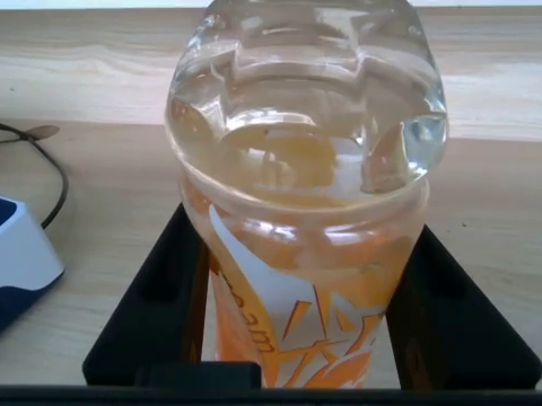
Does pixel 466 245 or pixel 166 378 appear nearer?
pixel 166 378

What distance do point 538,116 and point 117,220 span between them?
1.431 ft

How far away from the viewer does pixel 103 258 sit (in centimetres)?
29.3

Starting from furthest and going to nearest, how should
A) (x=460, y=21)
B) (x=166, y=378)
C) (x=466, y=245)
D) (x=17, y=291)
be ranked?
1. (x=460, y=21)
2. (x=466, y=245)
3. (x=17, y=291)
4. (x=166, y=378)

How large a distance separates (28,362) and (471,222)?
1.103 feet

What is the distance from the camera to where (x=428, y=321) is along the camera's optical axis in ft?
0.254

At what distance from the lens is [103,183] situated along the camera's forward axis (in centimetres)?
38.7

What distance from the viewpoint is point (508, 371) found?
67 millimetres

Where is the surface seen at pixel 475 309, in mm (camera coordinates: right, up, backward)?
(43, -23, -79)

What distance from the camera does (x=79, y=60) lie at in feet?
1.489

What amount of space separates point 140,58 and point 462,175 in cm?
37.9

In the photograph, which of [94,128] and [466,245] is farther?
[94,128]

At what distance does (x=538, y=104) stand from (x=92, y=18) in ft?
1.616

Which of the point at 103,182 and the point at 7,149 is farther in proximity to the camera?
the point at 7,149

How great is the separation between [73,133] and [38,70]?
0.091 metres

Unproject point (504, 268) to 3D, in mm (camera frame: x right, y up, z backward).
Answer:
(169, -48, -271)

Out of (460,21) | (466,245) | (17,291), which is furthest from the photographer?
(460,21)

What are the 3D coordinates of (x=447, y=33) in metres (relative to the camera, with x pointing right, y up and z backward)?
(0.168, 0.162, -0.356)

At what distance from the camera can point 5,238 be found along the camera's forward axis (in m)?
0.226

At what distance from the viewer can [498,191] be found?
0.344 m

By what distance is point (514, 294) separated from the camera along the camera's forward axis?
0.253 m

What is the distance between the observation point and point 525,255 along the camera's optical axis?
0.280 meters

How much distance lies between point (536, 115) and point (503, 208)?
5.56 inches
